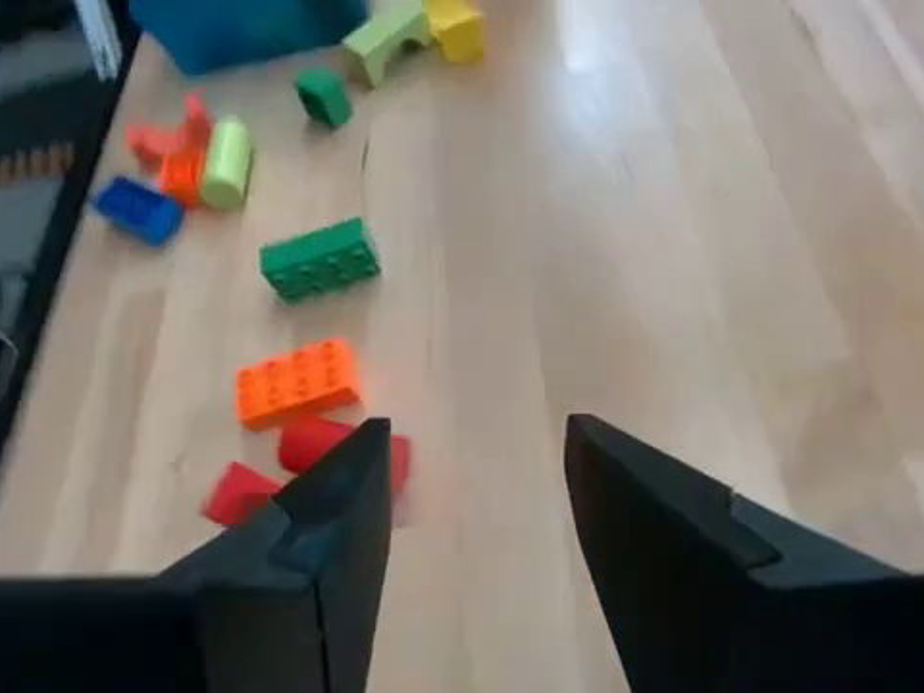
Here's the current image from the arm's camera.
Tell me whether the jaws would still fall short of the orange block @ (299, 378) once pushed 10 in along their axis.
no
How far left or right should I steer the arm to line up with the orange block @ (299, 378)? Measure in inches.
left: 2.9 in
